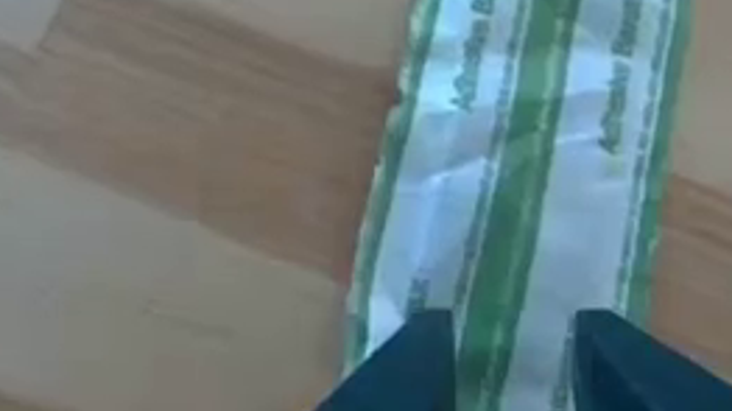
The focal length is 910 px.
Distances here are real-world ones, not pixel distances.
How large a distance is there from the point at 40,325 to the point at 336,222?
1.56 inches

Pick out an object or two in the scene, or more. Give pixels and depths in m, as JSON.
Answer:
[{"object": "green-striped strip", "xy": [526, 174], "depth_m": 0.126}]

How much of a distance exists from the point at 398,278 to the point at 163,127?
0.038m

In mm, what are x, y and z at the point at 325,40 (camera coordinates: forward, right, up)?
(129, -5, 23)

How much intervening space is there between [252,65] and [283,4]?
10mm

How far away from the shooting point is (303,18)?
129 millimetres

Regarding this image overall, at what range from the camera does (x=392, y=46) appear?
13.0cm

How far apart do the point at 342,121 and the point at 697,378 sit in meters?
0.062

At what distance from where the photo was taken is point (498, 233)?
0.406 feet

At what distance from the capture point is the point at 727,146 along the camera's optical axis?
0.130 m

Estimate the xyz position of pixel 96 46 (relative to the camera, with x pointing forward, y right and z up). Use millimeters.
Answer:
(126, -36, 22)

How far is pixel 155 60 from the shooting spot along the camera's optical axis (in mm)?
127

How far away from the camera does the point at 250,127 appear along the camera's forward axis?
0.126 meters

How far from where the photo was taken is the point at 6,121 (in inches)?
4.86

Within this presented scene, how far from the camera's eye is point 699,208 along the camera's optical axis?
12.8 cm
